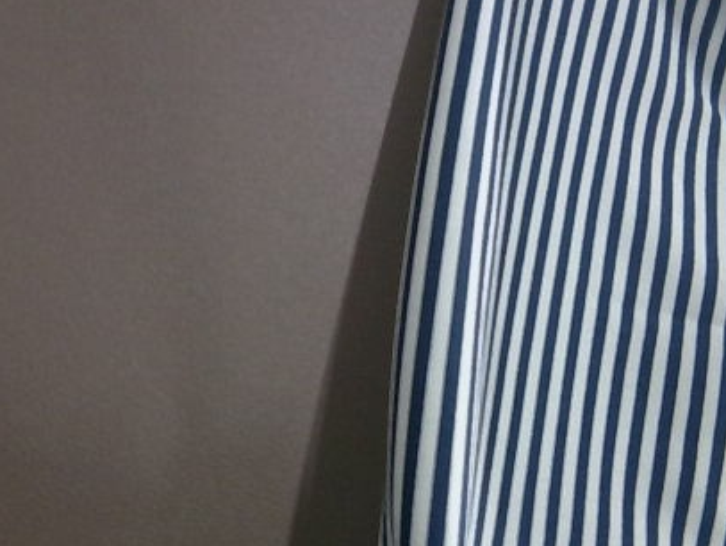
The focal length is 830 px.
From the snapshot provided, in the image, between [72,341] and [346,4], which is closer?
[72,341]

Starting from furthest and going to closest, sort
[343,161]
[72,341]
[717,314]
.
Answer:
[717,314], [343,161], [72,341]

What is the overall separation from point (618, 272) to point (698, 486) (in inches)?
2.16

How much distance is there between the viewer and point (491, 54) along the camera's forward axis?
0.191 m

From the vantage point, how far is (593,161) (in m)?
0.207

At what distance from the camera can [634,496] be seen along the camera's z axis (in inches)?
7.46

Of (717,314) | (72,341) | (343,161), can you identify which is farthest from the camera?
(717,314)

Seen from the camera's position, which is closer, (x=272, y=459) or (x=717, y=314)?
(x=272, y=459)

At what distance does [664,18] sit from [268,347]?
5.47 inches

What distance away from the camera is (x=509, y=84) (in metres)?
0.198

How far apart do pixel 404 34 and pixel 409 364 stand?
8.2 cm

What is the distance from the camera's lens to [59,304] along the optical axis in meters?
0.157

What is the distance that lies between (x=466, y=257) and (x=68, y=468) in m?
0.085

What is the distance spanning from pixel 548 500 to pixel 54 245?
11.7 centimetres

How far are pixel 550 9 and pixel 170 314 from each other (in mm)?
120

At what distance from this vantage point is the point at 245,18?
181 mm

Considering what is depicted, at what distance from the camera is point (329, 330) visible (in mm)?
176

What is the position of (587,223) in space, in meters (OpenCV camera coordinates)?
(0.055, -0.012, 0.202)

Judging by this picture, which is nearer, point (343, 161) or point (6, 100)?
point (6, 100)

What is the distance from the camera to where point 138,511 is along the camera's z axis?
0.155 meters

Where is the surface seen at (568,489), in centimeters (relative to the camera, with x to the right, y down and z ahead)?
(4.7, 4.9, 18.5)

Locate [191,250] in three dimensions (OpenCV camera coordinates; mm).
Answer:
(-34, -4, 168)

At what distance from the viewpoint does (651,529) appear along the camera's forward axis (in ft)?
0.616
